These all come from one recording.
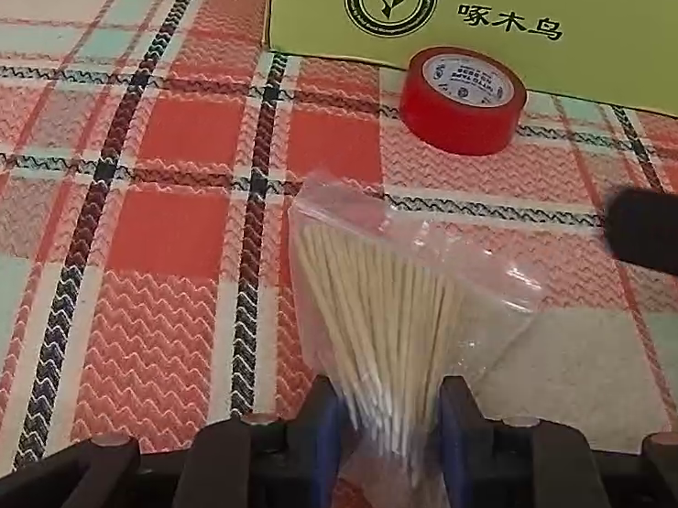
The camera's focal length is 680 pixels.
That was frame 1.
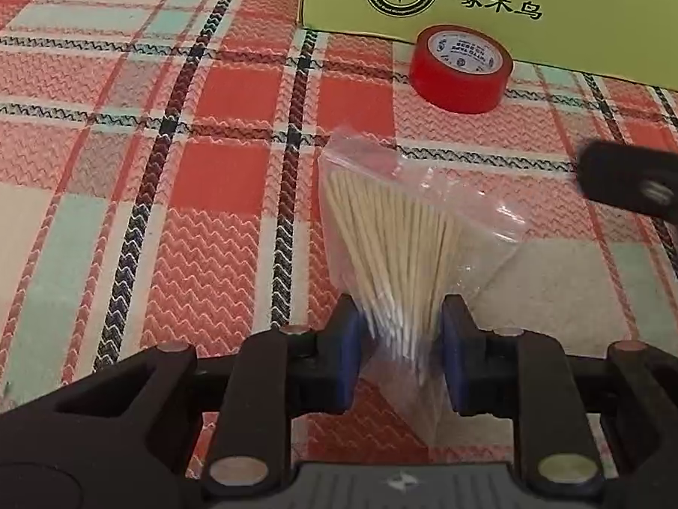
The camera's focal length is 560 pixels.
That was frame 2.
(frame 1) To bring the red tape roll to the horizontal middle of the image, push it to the left.
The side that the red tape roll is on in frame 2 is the right.
